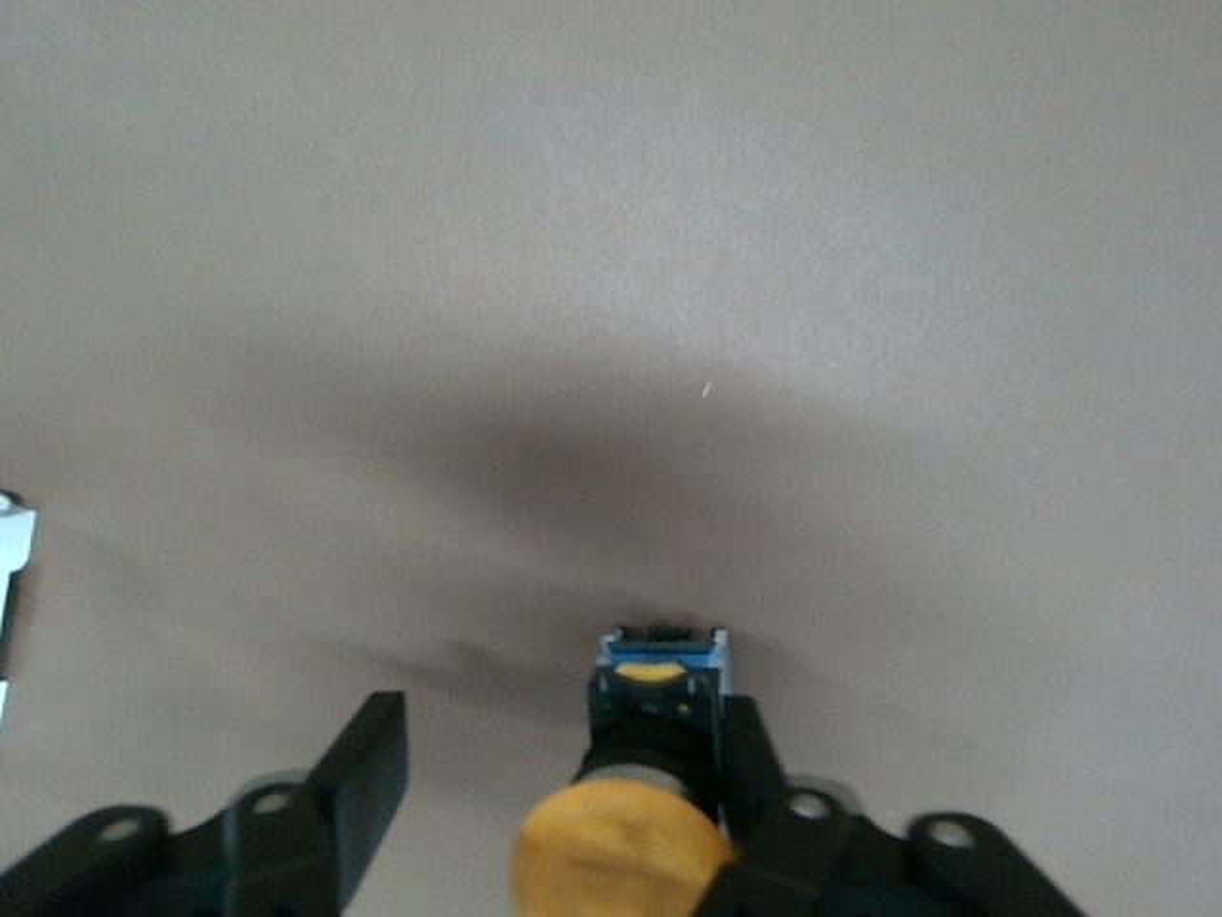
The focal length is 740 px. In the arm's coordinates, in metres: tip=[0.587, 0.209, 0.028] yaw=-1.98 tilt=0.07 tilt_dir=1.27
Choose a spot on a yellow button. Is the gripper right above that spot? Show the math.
Yellow button: at (644, 789)
Spot straight below the gripper: (567, 730)
Offset right in the image: about 0.018 m
Offset up in the image: about 0.003 m
Image right, in the arm's axes = (cos(yaw), sin(yaw)) = (cos(-1.98), sin(-1.98)) = (-0.398, -0.917)
Image up, in the arm's axes = (-sin(yaw), cos(yaw)) = (0.917, -0.398)
Move = offset right * image right + offset up * image up = 0.018 * (-0.398, -0.917) + 0.003 * (0.917, -0.398) = (-0.004, -0.018) m
New position = tip + move = (0.587, 0.209) + (-0.004, -0.018) = (0.583, 0.191) m
Length of the move = sqrt((-0.004)^2 + (-0.018)^2) = 0.018 m
Lined up (within 0.02 m)? 0.018 < 0.02, so yes
